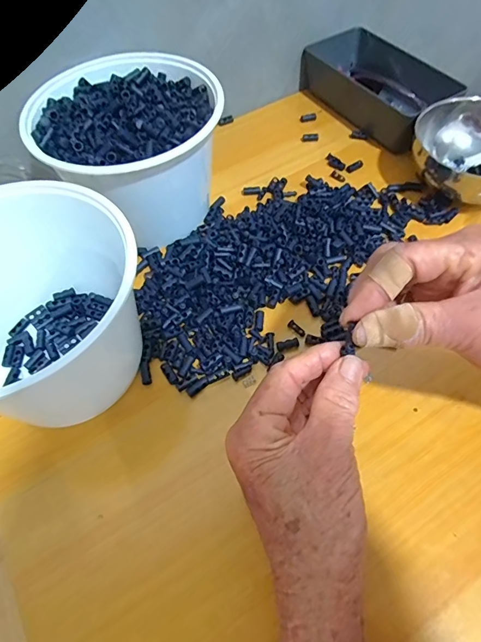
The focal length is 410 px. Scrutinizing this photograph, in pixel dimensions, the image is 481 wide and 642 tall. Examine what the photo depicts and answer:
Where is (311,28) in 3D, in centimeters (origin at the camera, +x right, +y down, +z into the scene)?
(8.4, -34.6, 48.6)

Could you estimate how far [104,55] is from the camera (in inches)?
15.62

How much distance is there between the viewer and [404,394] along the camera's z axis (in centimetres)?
31.7

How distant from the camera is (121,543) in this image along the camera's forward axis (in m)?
0.273

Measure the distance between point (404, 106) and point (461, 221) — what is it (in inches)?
7.37

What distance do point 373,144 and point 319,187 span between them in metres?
0.111

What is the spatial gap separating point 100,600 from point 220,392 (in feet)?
0.501

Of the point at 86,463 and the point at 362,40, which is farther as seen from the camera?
the point at 362,40

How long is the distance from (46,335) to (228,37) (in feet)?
1.186

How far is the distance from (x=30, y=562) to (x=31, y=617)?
0.031 metres

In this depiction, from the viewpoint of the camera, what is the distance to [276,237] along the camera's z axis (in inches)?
15.34

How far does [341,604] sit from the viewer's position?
17.6 centimetres

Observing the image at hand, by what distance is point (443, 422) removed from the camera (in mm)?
307

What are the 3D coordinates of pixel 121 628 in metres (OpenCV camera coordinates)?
(-0.071, 0.184, 0.246)

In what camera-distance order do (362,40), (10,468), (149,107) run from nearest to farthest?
(10,468) < (149,107) < (362,40)

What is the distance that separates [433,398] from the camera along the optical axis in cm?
31.6

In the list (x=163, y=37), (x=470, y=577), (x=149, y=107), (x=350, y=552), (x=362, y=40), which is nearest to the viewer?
(x=350, y=552)

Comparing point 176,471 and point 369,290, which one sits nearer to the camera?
point 369,290

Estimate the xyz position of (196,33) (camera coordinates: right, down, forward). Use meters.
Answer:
(-0.045, -0.292, 0.418)

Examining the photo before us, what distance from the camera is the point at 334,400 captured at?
0.215 meters

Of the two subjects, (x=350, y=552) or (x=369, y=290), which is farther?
(x=369, y=290)

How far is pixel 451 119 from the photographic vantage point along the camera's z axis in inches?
16.31

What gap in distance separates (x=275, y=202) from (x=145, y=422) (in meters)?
0.254
